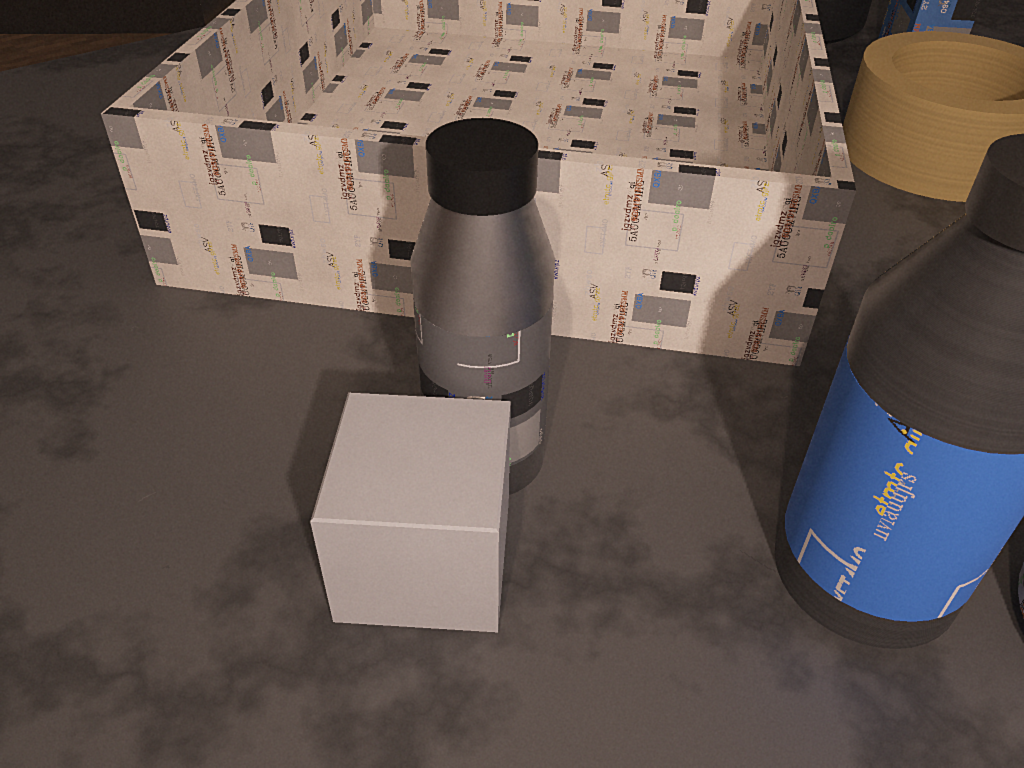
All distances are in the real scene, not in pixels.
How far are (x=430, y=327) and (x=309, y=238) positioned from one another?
0.399ft

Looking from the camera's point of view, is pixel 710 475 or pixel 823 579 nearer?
pixel 823 579

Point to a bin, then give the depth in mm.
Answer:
(538,74), 547 mm

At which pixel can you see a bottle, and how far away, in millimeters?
(486, 280), 236 millimeters

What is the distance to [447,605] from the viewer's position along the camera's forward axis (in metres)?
0.25

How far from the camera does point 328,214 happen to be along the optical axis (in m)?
0.34

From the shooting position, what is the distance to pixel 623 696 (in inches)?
9.60

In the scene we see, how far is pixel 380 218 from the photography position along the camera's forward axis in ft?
1.11

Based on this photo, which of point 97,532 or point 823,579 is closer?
point 823,579

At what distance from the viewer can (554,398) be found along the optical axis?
1.093ft

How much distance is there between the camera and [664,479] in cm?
30.4

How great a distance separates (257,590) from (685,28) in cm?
46.1

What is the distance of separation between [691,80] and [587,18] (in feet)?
0.28

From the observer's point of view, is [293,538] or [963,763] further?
[293,538]

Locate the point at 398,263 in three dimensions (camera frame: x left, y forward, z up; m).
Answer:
(0.046, 0.351, 0.049)

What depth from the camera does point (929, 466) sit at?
207 millimetres

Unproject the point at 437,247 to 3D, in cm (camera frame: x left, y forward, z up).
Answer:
(2.0, 23.7, 3.7)

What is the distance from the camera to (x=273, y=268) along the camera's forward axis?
364mm

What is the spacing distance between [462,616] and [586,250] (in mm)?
149
